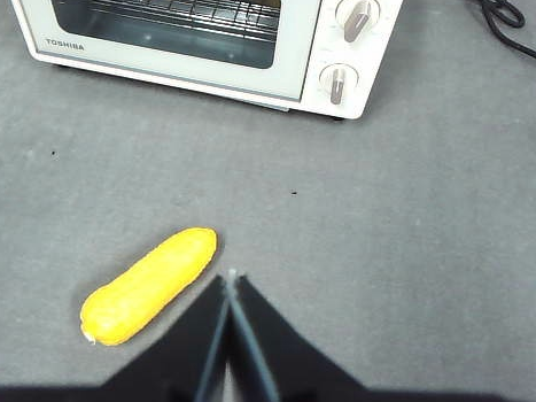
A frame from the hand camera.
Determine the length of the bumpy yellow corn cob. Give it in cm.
~13.3 cm
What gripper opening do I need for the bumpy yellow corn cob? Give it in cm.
~4.2 cm
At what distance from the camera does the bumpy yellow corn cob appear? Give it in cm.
~39.6 cm
